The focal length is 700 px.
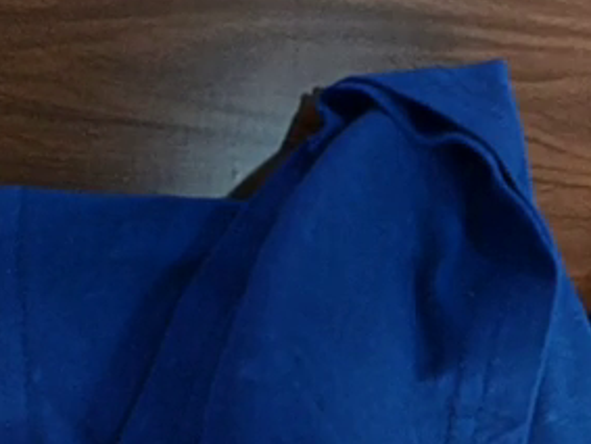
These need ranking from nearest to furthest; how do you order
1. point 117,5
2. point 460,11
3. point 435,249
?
1. point 435,249
2. point 117,5
3. point 460,11

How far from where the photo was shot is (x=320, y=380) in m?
0.137

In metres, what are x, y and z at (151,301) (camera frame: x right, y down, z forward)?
(-0.036, 0.019, 0.172)

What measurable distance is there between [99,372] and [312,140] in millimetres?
77

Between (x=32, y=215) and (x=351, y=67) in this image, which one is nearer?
(x=32, y=215)

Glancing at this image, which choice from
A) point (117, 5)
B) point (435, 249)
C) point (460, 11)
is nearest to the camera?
point (435, 249)

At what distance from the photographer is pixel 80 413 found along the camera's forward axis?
0.167m

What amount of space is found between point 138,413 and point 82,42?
94 millimetres

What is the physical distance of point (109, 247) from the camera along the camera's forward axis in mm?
170

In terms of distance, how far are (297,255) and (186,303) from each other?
3.9cm

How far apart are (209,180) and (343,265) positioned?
5.2 centimetres

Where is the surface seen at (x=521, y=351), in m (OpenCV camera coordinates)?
(0.048, 0.028, 0.145)

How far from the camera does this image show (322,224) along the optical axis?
0.148m

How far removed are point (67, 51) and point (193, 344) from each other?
81mm

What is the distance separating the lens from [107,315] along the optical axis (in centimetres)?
17.0

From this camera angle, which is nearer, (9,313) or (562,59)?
(9,313)

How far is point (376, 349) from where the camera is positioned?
143mm

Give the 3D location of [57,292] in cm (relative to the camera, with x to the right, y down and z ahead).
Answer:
(-5.9, 1.7, 16.7)

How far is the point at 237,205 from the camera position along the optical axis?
0.179 m

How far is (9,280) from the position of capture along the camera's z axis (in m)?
0.165

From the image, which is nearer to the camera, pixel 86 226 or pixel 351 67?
pixel 86 226

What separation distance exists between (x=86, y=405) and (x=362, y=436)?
0.238 ft

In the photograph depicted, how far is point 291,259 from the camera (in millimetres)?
145
